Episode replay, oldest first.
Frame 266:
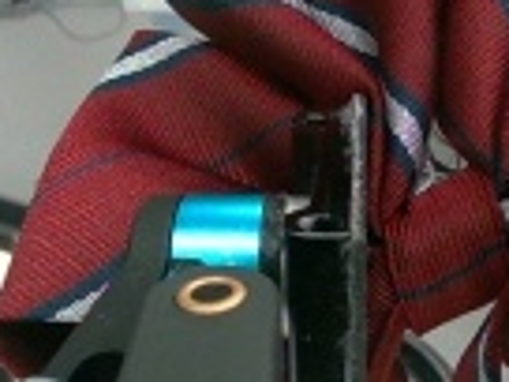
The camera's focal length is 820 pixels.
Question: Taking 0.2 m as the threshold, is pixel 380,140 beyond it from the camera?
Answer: No

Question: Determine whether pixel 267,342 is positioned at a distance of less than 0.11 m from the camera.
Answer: Yes

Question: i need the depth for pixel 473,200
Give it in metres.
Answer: 0.104

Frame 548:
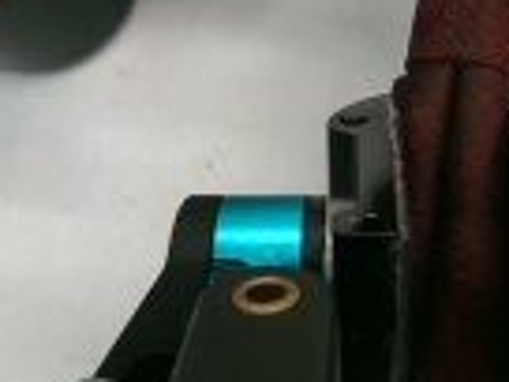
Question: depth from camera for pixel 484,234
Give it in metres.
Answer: 0.091

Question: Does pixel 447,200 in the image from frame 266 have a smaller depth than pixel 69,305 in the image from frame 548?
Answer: Yes

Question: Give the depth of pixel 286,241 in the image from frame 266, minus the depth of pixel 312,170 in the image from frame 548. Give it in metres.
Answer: -0.058

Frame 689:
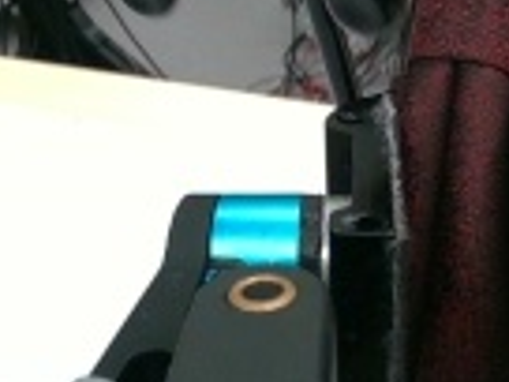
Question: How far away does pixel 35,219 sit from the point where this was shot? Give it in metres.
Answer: 0.426

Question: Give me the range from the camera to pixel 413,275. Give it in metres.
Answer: 0.096

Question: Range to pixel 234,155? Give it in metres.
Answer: 0.425

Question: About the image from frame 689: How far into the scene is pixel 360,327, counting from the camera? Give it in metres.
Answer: 0.082

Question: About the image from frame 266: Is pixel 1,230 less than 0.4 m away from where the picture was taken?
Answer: Yes

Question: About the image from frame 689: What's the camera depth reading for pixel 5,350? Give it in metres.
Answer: 0.360

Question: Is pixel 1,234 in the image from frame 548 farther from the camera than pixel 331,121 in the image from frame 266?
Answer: Yes

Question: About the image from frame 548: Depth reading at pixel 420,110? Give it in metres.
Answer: 0.094

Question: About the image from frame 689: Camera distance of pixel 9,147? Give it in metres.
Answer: 0.487

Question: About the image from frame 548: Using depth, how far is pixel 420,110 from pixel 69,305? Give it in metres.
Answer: 0.077

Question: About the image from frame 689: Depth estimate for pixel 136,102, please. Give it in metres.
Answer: 0.503

